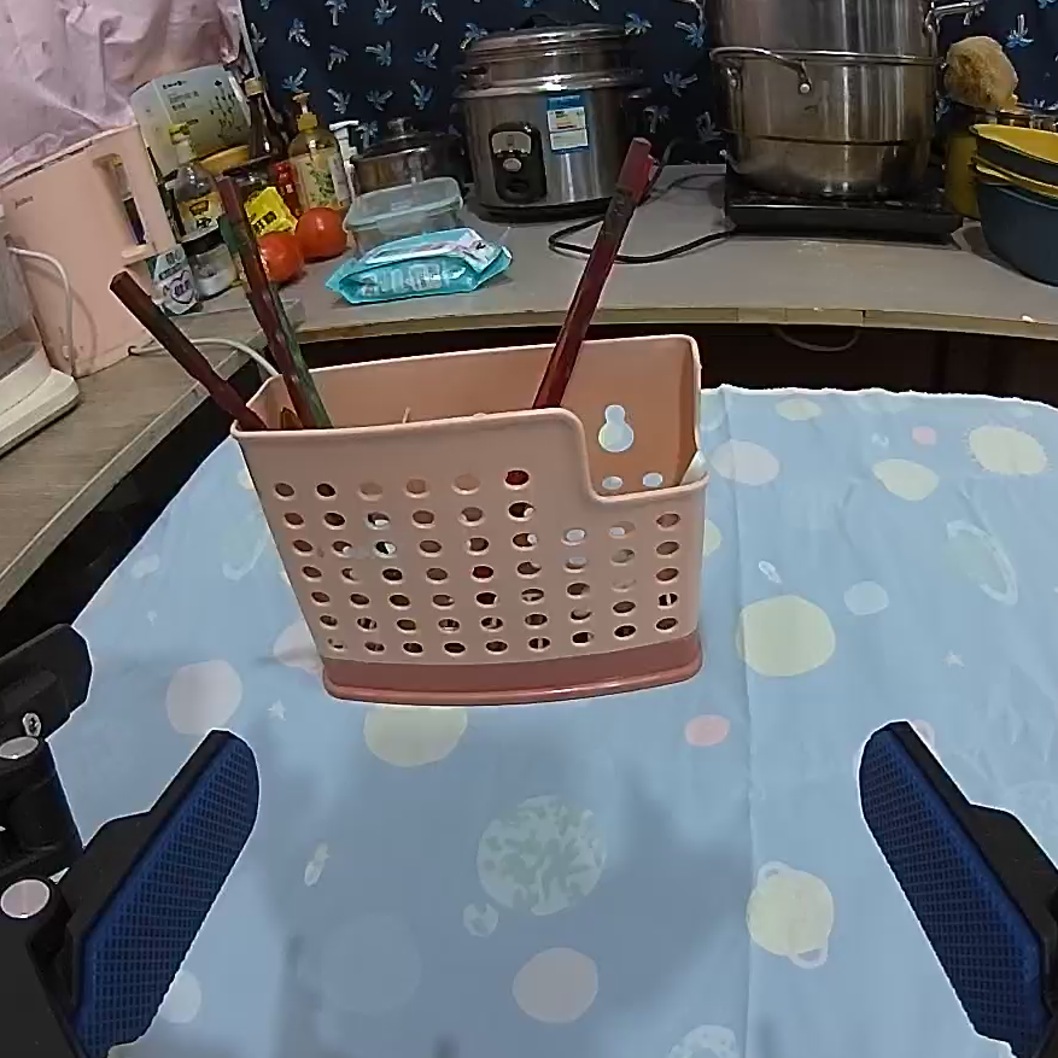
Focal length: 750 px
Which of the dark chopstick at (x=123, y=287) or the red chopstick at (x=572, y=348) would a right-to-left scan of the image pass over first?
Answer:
The red chopstick
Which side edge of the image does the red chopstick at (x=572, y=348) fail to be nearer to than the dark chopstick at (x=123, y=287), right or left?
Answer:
Left
